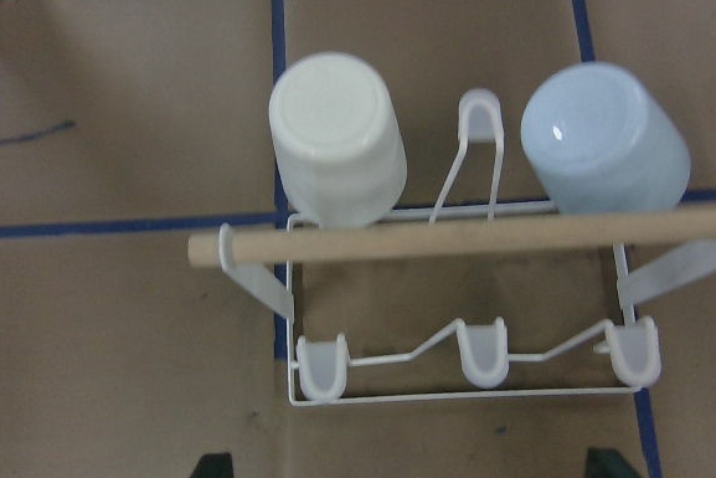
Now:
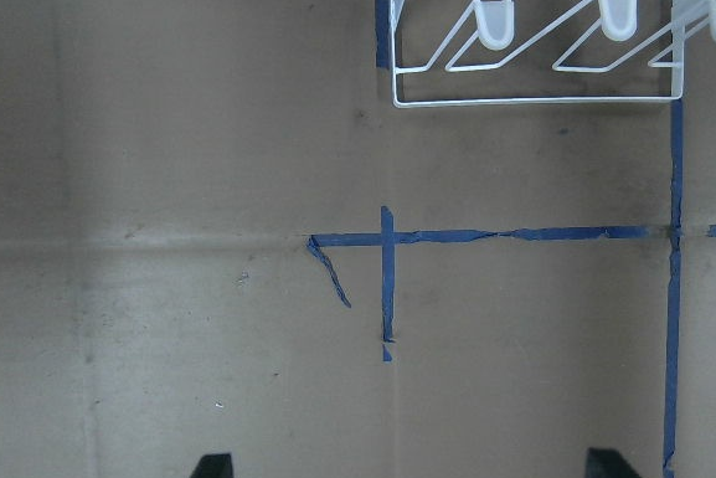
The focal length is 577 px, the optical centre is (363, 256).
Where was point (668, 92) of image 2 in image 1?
[624, 383]
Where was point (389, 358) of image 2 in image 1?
out of view
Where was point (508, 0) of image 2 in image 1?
[341, 339]
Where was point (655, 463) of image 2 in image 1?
out of view
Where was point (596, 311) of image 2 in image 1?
out of view
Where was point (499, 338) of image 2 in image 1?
out of view
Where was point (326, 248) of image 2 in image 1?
out of view
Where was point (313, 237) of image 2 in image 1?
out of view
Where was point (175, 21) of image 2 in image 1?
[59, 315]
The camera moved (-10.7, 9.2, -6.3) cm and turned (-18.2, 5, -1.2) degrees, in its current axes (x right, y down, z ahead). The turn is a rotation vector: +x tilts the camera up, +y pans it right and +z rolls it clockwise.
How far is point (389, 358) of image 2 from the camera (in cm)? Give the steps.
Same point in image 1: out of view, so can't triangulate
Depth by eye ≈ 47.9 cm
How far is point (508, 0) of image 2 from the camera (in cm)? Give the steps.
Same point in image 1: (341, 339)
Lens distortion: small
With the camera's turn undone = (341, 339) rotated by (18.2, -5, 1.2) degrees = (290, 153)
Parallax in x = 290 − 508 = -218 px
Pixels from centre = 290 − 363 = -73 px
Depth = (focal length × move right − pixels from centre × move ahead) ÷ parallax = (577 × (-10.7) − (-73) × (-6.3)) ÷ (-218) = (-6173.9 − 459.9) ÷ (-218) = -6633.8 ÷ (-218) = 30.4 cm
